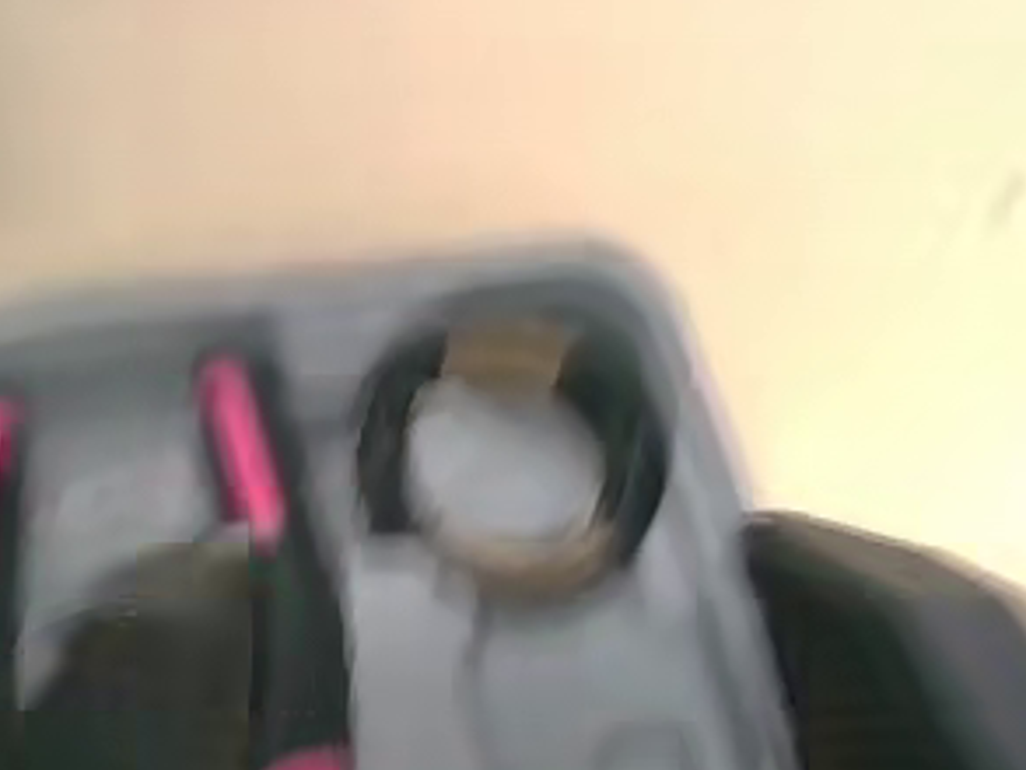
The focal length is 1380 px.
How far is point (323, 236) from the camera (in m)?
0.223
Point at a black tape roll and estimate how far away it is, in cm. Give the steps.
Location: (505, 358)
Opposite edges: (358, 460), (667, 460)
Apparent size = 667 - 358 = 309 px
Real size ≈ 4.4 cm
Distance from the camera = focal length * real size / apparent size = 1380 * 4.4 / 309 = 19.7 cm
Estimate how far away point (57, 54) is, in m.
0.240
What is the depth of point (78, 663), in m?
0.079
